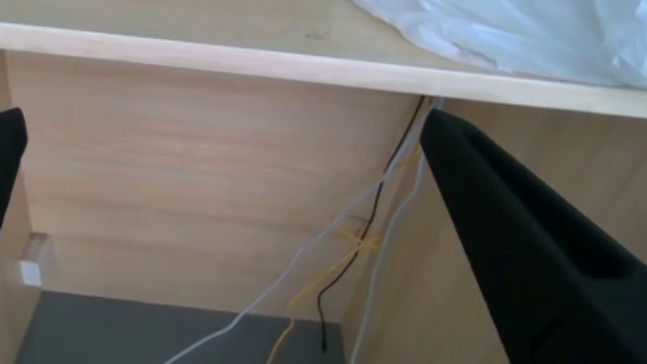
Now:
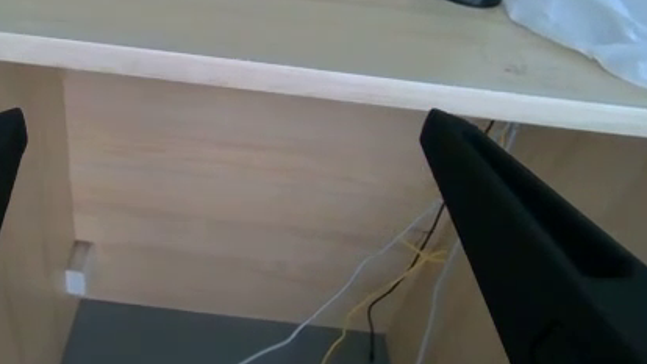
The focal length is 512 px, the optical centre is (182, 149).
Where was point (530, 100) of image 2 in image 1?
[317, 61]
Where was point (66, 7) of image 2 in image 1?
out of view
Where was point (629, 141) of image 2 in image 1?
[521, 121]
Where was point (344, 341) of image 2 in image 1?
[293, 330]
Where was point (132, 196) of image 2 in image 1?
[80, 186]
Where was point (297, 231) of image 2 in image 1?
[242, 221]
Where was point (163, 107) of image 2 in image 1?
[102, 98]
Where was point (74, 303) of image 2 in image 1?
[34, 296]
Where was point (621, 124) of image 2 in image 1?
[403, 82]
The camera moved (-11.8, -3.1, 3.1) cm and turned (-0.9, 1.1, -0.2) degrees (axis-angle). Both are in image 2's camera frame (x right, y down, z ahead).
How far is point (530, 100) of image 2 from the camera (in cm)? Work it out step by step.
Same point in image 1: (317, 61)
Lens distortion: small
Corrected for the turn = (317, 61) rotated by (0.9, -1.1, 0.2) degrees = (307, 54)
Shift in x = 307 - 530 = -223 px
Pixels from centre = 307 - 182 = 125 px
Depth = (focal length * move right - pixels from centre * move ahead) / shift = (512 * (-11.8) - 125 * 3.1) / (-223) = (-6041.6 - 387.5) / (-223) = -6429.1 / (-223) = 28.8 cm
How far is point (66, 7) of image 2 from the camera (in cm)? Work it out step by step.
Same point in image 1: out of view, so can't triangulate
Depth by eye ≈ 31.9 cm
